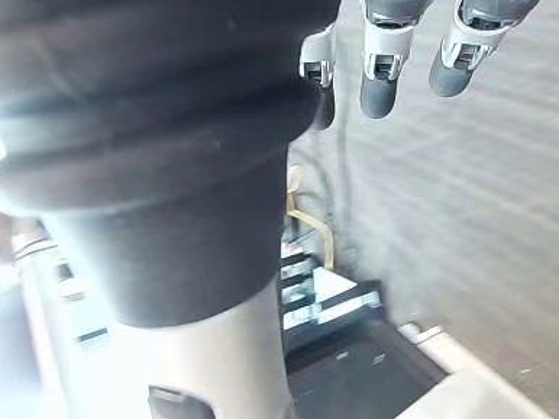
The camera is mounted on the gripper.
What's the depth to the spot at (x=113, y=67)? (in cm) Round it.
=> 5 centimeters.
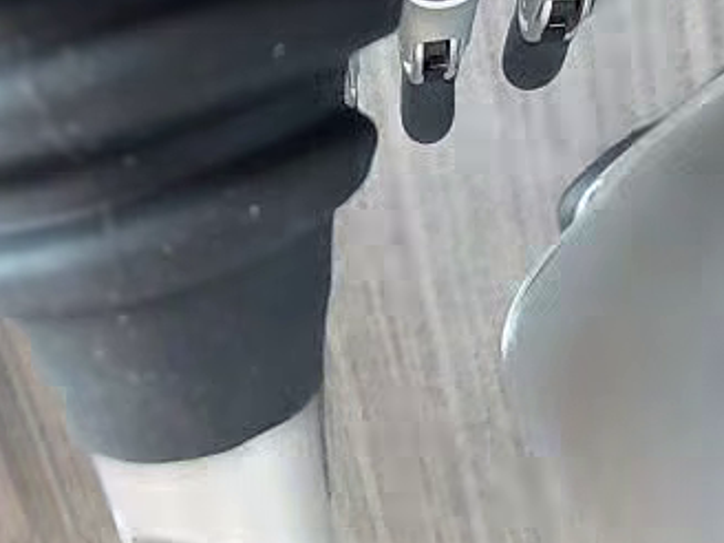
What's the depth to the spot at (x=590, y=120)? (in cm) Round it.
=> 58 centimeters.
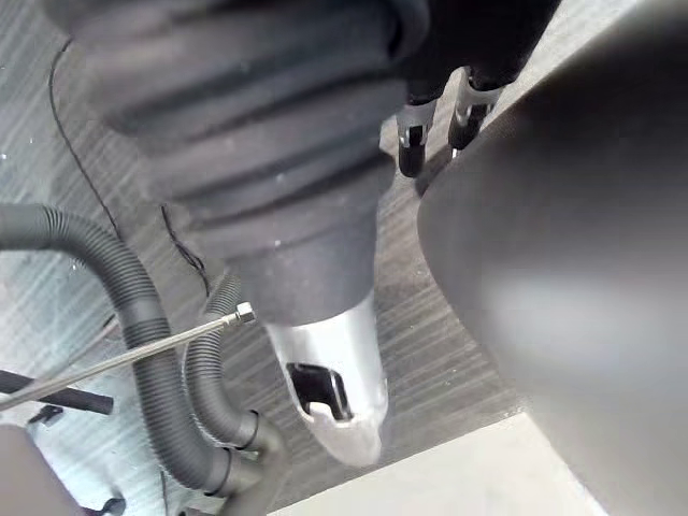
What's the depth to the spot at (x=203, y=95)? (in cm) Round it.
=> 4 centimeters.
